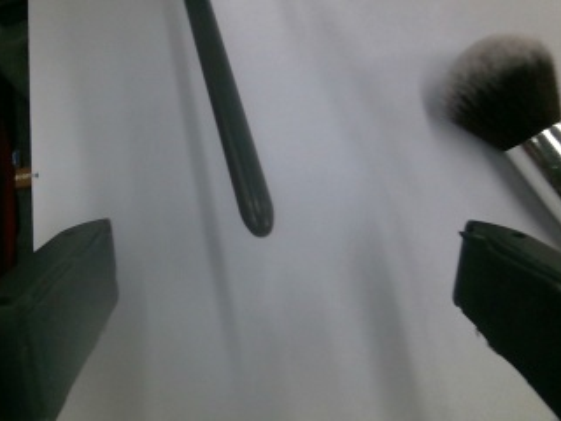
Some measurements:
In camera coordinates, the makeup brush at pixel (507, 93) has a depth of 0.13 metres.
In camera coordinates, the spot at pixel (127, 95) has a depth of 0.16 metres.
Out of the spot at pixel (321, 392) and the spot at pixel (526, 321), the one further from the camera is the spot at pixel (321, 392).
